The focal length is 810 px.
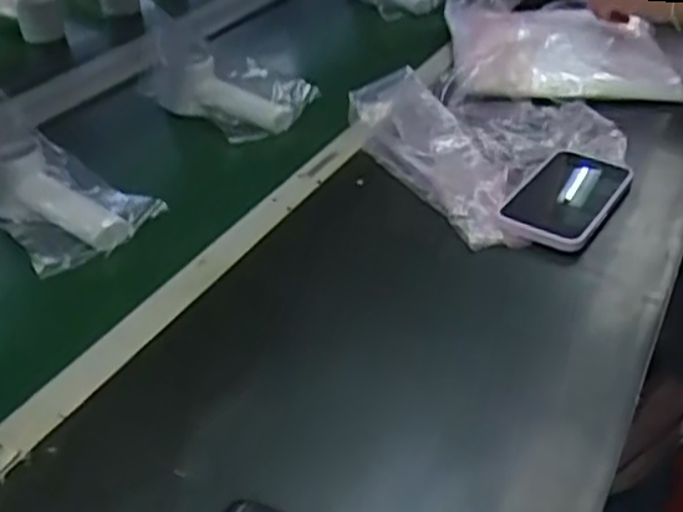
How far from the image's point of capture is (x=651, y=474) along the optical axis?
1.219 m

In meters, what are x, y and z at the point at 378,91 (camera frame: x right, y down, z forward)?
(0.039, -0.172, 0.843)

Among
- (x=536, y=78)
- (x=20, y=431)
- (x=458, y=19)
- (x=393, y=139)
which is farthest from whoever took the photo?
(x=458, y=19)

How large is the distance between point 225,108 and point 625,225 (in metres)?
0.443

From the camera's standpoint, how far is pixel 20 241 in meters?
0.664

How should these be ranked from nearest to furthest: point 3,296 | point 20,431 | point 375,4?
point 20,431
point 3,296
point 375,4

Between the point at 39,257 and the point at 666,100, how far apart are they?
0.684 metres

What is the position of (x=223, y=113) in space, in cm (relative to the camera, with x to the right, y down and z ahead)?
(-12.8, -15.5, 87.5)

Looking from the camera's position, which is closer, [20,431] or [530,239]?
[20,431]

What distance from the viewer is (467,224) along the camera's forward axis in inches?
25.76

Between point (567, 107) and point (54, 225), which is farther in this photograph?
point (567, 107)

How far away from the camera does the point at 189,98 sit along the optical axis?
2.925 ft

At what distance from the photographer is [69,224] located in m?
0.667

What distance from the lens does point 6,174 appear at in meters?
0.691

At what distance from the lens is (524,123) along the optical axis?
824mm

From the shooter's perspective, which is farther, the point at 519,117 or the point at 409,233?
the point at 519,117

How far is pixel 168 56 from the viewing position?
2.878 feet

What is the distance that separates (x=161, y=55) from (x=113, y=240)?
30.1cm

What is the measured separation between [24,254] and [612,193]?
1.628 feet

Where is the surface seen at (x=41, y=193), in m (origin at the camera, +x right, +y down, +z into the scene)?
(-0.256, -0.054, 0.689)

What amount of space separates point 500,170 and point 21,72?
0.824 metres

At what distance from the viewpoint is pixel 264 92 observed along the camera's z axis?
878 millimetres

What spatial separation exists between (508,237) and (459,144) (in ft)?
0.459
